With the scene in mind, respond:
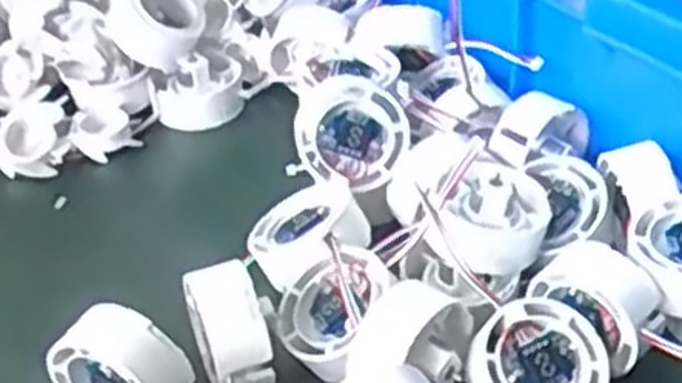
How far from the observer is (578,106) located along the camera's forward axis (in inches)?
20.83

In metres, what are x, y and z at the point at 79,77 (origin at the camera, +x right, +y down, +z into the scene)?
(-0.149, -0.065, 0.597)

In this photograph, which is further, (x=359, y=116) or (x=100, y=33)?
(x=100, y=33)

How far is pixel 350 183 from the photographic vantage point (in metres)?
0.50

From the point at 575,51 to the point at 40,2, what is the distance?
331 millimetres

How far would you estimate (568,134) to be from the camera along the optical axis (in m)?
0.53

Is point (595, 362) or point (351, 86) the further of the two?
point (351, 86)

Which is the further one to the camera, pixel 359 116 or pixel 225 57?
pixel 225 57

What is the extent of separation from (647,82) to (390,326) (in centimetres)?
19.6

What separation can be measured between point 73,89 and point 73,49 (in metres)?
0.02

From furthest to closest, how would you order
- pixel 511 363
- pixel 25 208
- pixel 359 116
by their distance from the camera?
pixel 25 208 → pixel 359 116 → pixel 511 363

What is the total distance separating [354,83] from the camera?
51.5cm

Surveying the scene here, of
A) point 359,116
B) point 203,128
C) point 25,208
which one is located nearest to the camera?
point 359,116

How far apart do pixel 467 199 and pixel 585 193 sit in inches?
2.46

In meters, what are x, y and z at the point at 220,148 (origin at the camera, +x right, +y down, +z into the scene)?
(-0.072, -0.026, 0.619)

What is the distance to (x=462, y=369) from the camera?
1.325 feet

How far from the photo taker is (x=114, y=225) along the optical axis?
564 millimetres

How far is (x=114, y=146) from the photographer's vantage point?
1.909 feet

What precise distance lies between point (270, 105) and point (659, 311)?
29.3 cm

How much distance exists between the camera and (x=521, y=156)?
505mm

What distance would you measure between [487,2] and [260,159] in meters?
0.17

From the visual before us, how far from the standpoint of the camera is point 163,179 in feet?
1.97

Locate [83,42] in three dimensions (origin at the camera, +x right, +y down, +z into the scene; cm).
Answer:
(-14.8, -8.6, 60.1)
